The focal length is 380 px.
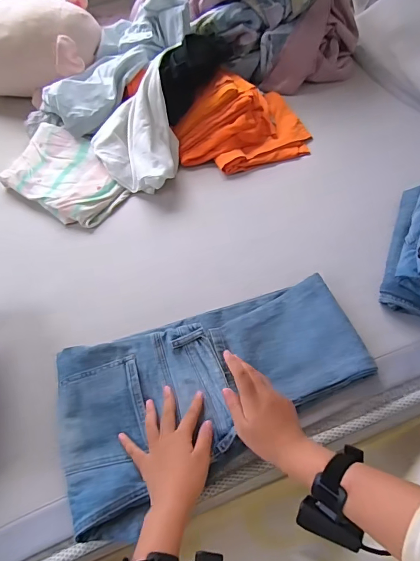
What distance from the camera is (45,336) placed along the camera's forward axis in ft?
2.099

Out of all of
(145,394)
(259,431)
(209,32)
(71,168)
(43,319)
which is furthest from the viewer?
(209,32)

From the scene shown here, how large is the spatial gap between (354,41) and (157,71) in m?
0.523

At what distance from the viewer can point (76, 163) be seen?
32.43 inches

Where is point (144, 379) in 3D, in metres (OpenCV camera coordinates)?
(-0.098, 0.148, 0.571)

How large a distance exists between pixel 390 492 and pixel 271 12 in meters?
0.986

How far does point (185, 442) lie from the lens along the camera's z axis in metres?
0.486

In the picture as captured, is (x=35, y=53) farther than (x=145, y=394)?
Yes

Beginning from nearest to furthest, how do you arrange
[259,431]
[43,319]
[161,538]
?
[161,538], [259,431], [43,319]

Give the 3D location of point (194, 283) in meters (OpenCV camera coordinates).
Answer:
(-0.029, 0.006, 0.727)

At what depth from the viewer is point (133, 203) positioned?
79.4cm

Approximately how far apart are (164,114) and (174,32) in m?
0.235

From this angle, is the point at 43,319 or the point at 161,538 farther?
the point at 43,319

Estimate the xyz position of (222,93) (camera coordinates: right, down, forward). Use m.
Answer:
(0.026, -0.408, 0.836)

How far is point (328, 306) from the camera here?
61.3cm

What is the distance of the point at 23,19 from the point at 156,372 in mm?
840

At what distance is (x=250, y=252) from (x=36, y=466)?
1.692 ft

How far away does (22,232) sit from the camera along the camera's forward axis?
75.0 centimetres

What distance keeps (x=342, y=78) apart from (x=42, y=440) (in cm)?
103.1

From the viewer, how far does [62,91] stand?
0.836m

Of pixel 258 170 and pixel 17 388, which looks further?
pixel 258 170

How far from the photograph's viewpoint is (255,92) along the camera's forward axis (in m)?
0.862

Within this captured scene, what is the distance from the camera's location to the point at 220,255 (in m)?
0.745
